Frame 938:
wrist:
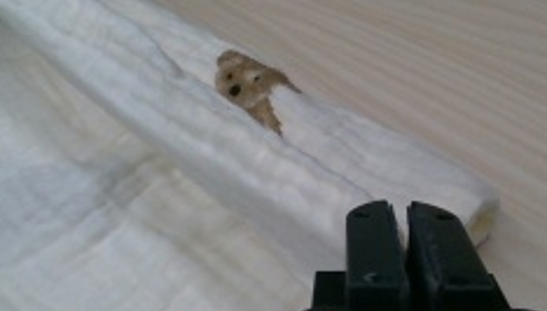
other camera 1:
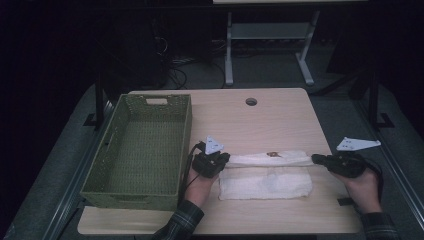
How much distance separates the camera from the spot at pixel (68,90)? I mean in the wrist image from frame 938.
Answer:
Somewhere near 10.0 inches.
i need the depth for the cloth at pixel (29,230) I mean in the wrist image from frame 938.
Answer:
The cloth at pixel (29,230) sits about 8.0 inches away.
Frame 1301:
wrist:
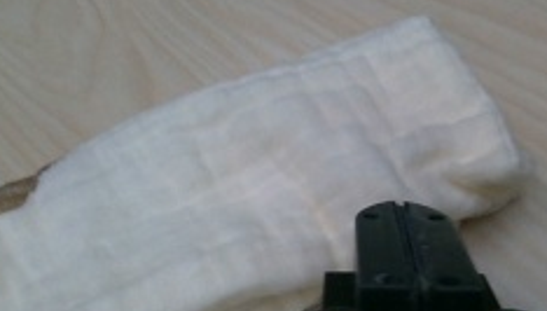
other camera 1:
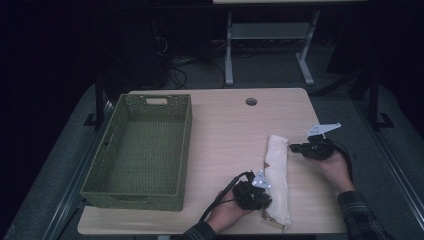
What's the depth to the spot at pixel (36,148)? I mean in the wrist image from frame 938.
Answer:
Looks like 9.2 inches.
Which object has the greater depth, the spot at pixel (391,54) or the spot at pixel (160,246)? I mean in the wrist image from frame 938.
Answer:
It's the spot at pixel (391,54).
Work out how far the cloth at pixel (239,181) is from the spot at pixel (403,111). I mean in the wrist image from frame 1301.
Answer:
Roughly 1.9 inches in a straight line.
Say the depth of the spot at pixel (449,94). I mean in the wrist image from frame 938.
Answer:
Looks like 8.3 inches.
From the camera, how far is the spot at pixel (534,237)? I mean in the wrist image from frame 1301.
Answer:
5.1 inches.
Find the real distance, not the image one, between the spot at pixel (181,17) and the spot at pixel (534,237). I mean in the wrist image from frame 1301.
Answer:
~5.8 inches
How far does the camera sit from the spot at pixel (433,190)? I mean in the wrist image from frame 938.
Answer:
6.2 inches.
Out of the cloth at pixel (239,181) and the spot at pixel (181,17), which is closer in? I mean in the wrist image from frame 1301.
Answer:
The cloth at pixel (239,181) is nearer the lens.
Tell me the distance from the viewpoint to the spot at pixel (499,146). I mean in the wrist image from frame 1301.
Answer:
4.7 inches, roughly.
